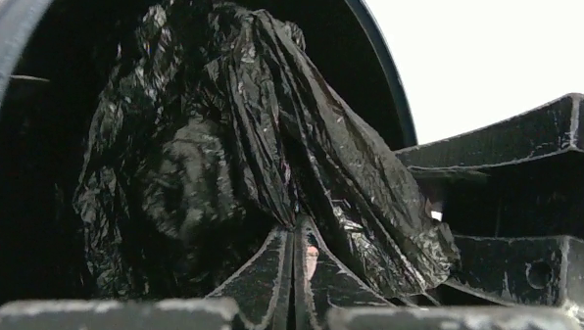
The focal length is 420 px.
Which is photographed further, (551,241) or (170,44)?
(170,44)

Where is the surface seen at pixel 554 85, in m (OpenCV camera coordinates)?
(0.400, -0.121, 0.635)

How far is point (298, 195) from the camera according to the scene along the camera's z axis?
14.5 cm

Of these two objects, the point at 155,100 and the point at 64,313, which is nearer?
the point at 64,313

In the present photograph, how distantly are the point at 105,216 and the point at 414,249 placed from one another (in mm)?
111

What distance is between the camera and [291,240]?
117 mm

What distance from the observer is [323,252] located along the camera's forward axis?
107 mm

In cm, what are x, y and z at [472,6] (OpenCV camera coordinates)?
(29.2, -25.6, 67.8)

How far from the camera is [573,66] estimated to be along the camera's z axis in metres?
0.615

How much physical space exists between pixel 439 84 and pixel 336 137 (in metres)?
0.651

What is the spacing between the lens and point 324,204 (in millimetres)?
140

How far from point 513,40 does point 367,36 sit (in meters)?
0.545

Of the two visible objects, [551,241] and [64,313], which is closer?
[64,313]

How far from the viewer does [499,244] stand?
0.141 meters

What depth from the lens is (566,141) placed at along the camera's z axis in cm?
13.3

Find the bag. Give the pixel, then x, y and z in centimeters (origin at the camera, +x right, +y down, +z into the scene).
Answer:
(250, 132), at (-1.4, -1.1, 14.7)

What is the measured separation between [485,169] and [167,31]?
0.433 ft

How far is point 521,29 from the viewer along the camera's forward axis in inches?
25.39
